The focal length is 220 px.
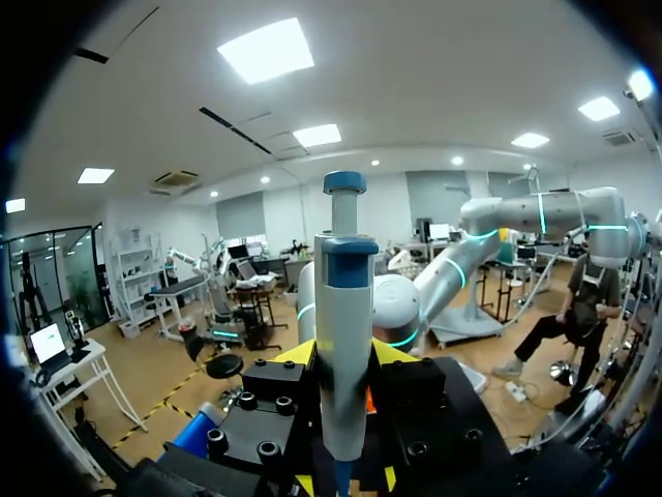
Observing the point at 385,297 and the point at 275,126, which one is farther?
the point at 275,126

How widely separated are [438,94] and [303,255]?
3.697m

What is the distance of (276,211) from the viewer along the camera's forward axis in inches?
214.86

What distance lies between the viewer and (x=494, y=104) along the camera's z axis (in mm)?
1620

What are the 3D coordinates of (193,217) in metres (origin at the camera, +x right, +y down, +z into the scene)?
(-3.932, -1.098, 4.834)

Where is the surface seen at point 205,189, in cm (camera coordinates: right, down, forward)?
(-283.3, -143.9, 377.8)

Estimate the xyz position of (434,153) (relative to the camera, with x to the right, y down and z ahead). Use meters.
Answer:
(1.796, -2.026, 3.609)

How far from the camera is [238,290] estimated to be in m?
2.132

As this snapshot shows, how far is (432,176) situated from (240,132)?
4530 millimetres

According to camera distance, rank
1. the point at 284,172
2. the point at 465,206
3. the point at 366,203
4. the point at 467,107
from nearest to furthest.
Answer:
the point at 465,206 → the point at 467,107 → the point at 284,172 → the point at 366,203

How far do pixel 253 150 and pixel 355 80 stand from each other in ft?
6.534

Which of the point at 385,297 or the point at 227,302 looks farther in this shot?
the point at 227,302

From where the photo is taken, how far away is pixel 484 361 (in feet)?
4.947

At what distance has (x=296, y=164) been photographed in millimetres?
3665

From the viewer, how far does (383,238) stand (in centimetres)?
527.7

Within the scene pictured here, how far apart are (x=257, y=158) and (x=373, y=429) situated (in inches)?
151.95

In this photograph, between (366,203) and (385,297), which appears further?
(366,203)

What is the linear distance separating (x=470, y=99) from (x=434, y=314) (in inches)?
103.20

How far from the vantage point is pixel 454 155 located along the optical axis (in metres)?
3.691

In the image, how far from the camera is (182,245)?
4361 mm

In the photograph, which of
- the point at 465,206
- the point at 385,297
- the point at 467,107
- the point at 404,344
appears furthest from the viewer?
the point at 467,107

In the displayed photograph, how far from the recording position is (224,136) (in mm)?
2167

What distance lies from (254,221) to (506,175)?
718.6 cm
